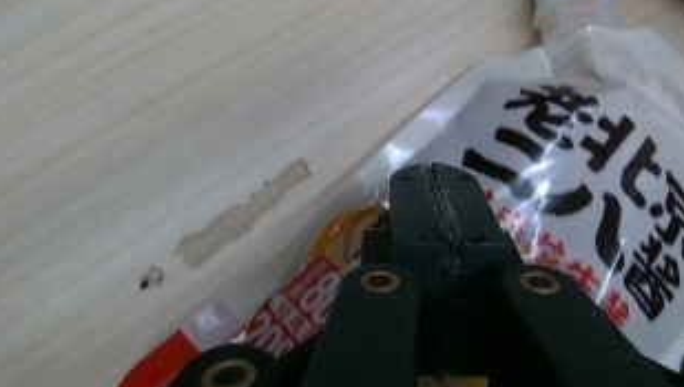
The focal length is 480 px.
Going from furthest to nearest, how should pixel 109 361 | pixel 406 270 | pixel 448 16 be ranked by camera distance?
pixel 448 16 → pixel 109 361 → pixel 406 270

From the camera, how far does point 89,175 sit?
132 mm

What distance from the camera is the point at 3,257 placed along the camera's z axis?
0.13 metres

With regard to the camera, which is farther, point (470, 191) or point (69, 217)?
point (69, 217)

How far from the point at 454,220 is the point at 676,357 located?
0.08 m

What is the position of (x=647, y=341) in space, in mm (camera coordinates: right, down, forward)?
(75, 36, 112)

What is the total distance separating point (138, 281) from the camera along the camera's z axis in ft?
0.41

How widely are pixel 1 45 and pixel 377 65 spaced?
0.350 ft

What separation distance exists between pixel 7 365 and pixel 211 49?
93 mm

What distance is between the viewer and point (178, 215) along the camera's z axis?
128mm

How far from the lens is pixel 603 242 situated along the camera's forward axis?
0.369 feet

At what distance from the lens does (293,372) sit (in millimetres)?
63

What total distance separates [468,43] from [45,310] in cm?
13.1

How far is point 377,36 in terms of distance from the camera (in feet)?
0.46

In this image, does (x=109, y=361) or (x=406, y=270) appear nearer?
(x=406, y=270)

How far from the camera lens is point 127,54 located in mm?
141

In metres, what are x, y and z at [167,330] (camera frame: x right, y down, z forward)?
(-0.041, 0.033, 0.120)

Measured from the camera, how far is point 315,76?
0.451ft

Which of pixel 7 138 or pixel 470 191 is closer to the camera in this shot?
pixel 470 191

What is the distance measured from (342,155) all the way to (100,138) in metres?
0.07

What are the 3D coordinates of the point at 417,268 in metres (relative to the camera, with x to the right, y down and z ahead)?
(0.012, 0.012, 0.076)

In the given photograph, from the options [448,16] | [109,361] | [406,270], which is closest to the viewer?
[406,270]

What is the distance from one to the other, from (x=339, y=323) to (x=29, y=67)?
128 millimetres
